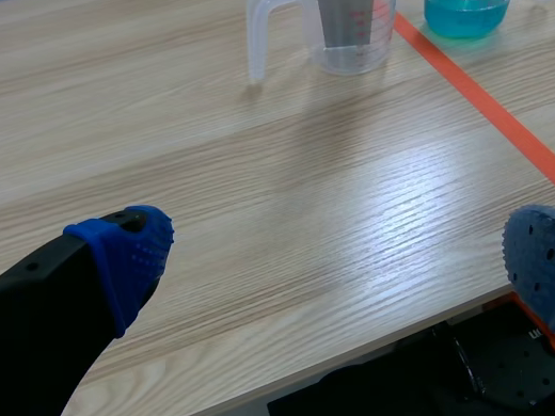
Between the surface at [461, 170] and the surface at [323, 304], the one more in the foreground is the surface at [323, 304].
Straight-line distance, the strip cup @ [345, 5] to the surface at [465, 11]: 13.2 cm.
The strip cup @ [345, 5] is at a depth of 31.7 cm.
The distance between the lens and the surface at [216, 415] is 23.2 cm.
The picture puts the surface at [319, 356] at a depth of 23.1 cm.
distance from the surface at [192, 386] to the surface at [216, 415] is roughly 2.1 cm
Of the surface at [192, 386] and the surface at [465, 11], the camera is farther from the surface at [465, 11].
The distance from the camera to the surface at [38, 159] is 36.8 cm.
